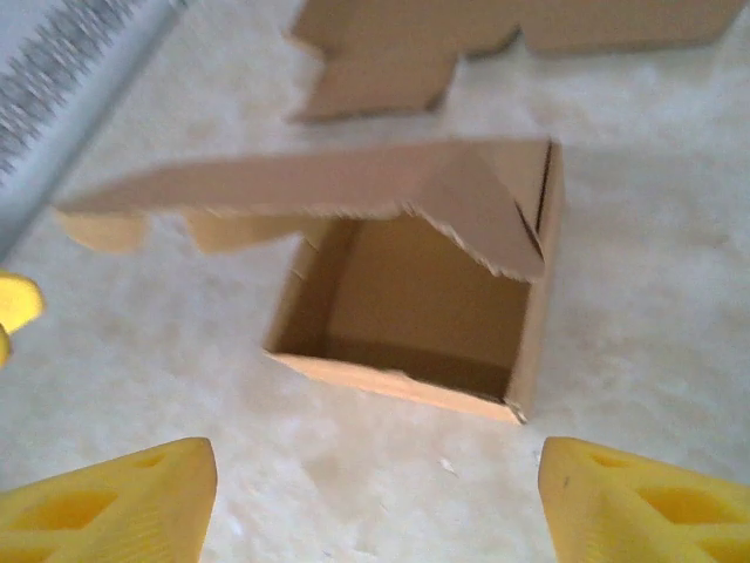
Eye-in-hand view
The z-distance from the camera to the paper box at 415,296 is 30.9 cm.
Centering the tool tip on the paper box at 415,296 calls for a sideways translation of 2.7 cm to the right.
